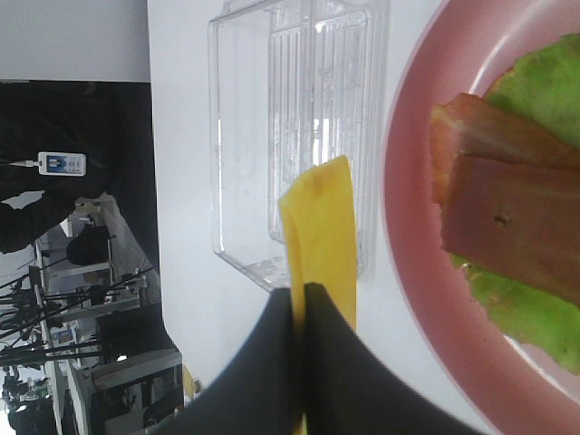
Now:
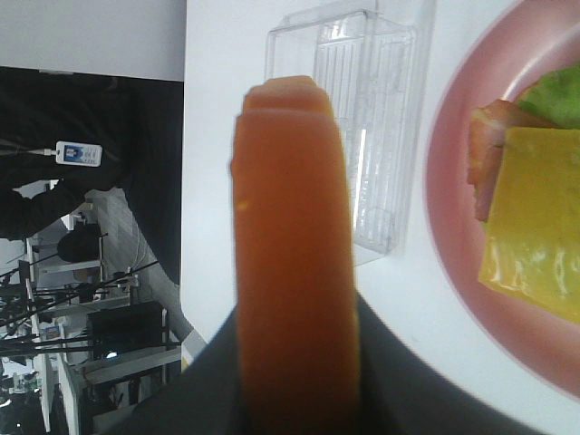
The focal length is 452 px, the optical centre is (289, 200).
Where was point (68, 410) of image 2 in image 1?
[78, 416]
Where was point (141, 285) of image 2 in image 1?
[150, 286]
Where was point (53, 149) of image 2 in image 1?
[35, 160]
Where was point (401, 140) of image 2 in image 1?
[362, 143]
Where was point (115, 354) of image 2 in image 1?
[125, 357]
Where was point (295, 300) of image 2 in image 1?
moved
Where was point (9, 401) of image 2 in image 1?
[24, 407]
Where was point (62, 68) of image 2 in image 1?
[18, 74]
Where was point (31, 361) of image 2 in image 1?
[43, 366]
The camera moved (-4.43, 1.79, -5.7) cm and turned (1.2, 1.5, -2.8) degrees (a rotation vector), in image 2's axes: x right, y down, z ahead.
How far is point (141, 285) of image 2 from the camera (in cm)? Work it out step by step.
Same point in image 1: (150, 286)
Lens distortion: small
Corrected for the turn = (150, 286) rotated by (-1.2, -1.5, 2.8) degrees = (132, 289)
Shift in x = 132 - 141 = -9 px, too small to triangulate
Depth ≈ 307.5 cm
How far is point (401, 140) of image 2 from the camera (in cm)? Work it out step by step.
Same point in image 1: (362, 143)
Lens distortion: small
Corrected for the turn = (362, 143) rotated by (-1.2, -1.5, 2.8) degrees = (352, 156)
Shift in x = 352 - 401 = -49 px
Pixels from centre = 352 - 289 = 63 px
Depth = (focal length · move right - pixels from centre · move ahead) / shift = (452 · (-4.43) - 63 · (-5.7)) / (-49) = (-2002.36 - (-359.1)) / (-49) = -1643.26 / (-49) = 33.5 cm
